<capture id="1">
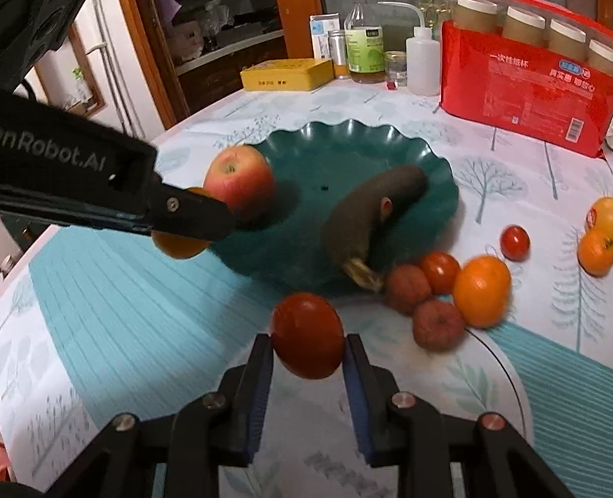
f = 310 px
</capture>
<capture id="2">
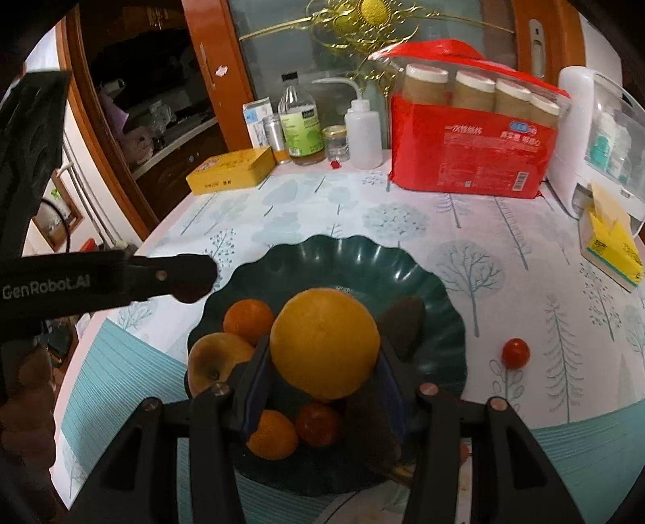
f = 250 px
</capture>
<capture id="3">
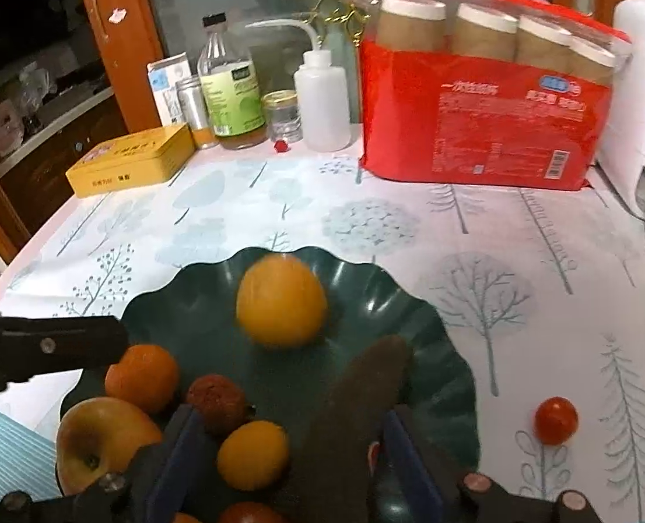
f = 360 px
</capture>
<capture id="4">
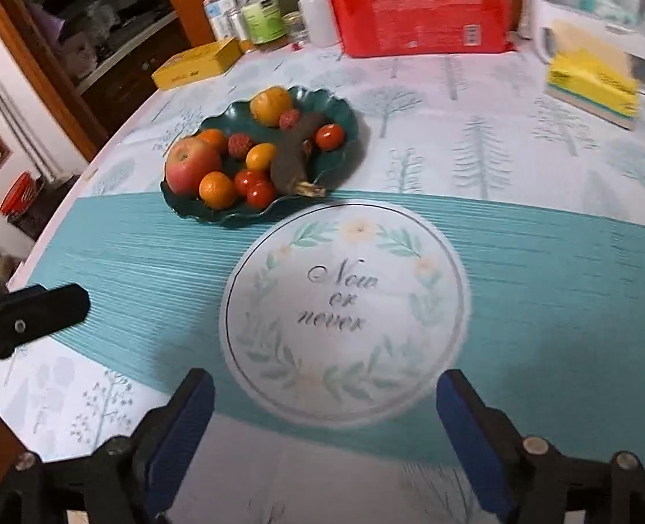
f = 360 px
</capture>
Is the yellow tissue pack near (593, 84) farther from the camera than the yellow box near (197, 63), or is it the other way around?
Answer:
The yellow box.
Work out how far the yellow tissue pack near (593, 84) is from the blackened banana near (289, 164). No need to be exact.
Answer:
Roughly 40 cm.
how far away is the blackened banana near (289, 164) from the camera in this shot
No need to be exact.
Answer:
Roughly 33 cm.
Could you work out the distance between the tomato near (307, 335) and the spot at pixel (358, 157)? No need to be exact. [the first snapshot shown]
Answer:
Roughly 26 cm.
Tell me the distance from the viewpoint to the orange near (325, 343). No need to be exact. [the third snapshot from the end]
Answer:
Roughly 9 cm.
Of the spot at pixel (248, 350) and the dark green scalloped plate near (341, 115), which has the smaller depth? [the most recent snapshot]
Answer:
The spot at pixel (248, 350).
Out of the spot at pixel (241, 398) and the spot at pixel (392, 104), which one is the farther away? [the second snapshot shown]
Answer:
The spot at pixel (392, 104).
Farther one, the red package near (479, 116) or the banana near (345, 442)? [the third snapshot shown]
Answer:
The red package.
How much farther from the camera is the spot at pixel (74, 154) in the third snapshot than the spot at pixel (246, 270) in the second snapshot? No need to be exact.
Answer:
90 cm.
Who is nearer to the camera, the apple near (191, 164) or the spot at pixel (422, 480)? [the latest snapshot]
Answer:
The spot at pixel (422, 480).
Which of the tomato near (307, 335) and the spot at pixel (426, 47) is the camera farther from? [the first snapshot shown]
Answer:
The spot at pixel (426, 47).
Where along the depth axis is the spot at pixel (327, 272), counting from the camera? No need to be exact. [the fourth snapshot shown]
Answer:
Roughly 30 cm.
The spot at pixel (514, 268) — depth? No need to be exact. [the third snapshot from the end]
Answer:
Roughly 23 cm.
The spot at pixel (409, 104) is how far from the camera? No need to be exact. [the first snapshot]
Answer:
Roughly 44 cm.
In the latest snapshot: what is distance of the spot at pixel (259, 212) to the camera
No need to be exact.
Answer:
Roughly 32 cm.
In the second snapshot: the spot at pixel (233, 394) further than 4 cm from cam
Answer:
Yes.
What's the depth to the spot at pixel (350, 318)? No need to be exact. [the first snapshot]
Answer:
Roughly 20 cm.
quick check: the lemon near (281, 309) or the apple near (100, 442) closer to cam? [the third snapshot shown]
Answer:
The apple.
